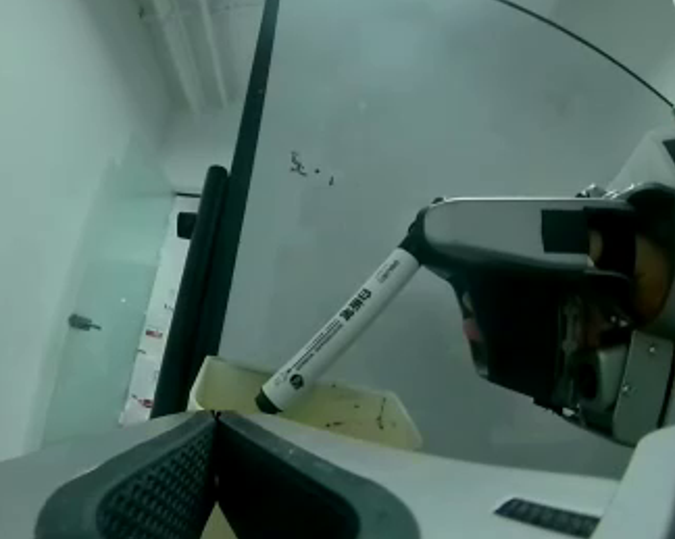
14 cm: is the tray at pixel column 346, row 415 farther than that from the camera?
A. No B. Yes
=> B.
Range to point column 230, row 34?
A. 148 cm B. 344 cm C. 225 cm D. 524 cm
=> C.
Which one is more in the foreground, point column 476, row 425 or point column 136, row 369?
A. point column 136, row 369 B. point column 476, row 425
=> B.
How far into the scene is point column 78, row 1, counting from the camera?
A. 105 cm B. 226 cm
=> A.
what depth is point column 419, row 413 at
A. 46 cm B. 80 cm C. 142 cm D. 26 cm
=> D.
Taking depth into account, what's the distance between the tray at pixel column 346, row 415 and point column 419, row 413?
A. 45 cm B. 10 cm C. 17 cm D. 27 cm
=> B.
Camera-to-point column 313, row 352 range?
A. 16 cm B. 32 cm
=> A.
